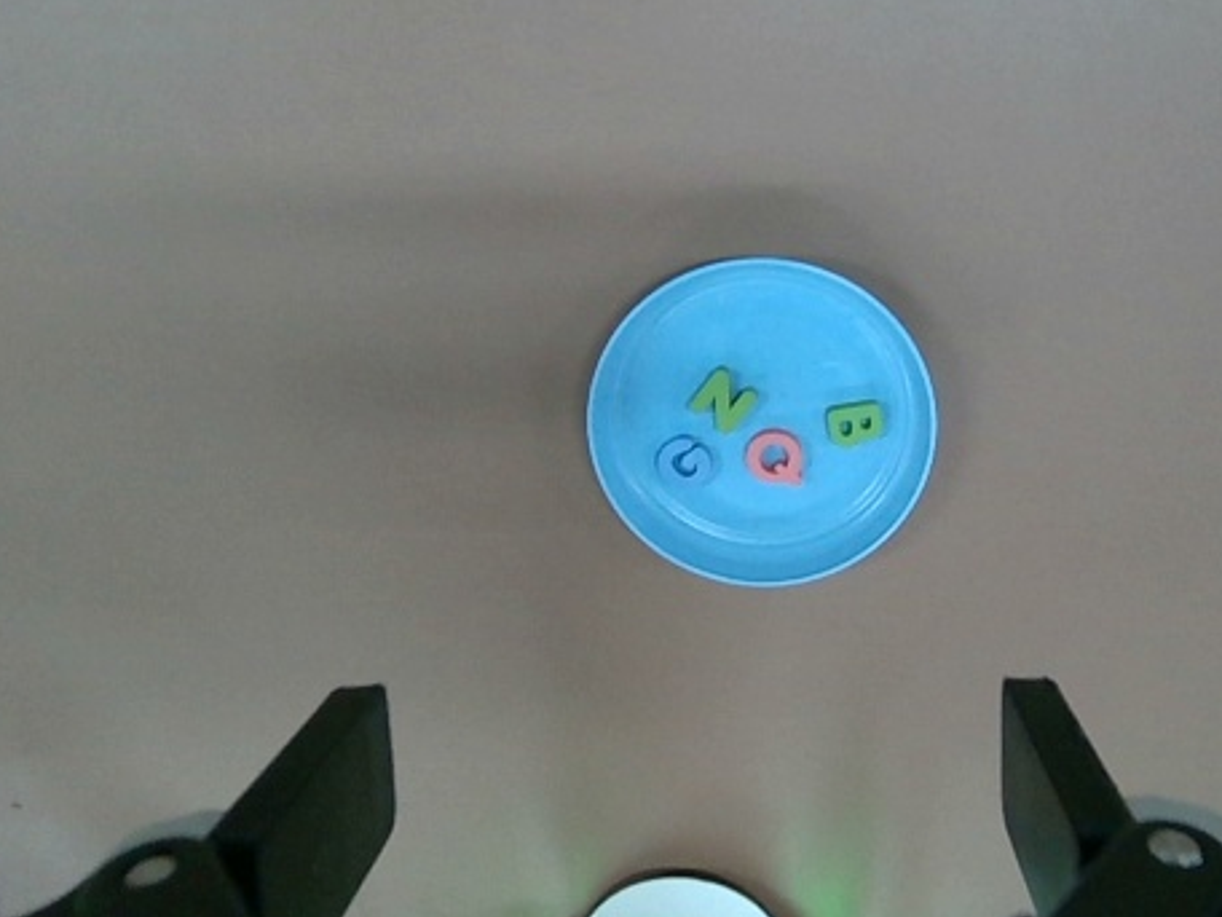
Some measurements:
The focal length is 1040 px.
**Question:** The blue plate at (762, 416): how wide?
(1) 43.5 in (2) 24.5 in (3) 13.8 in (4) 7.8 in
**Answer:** (4) 7.8 in

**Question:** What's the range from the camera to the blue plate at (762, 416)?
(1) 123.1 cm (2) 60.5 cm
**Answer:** (2) 60.5 cm

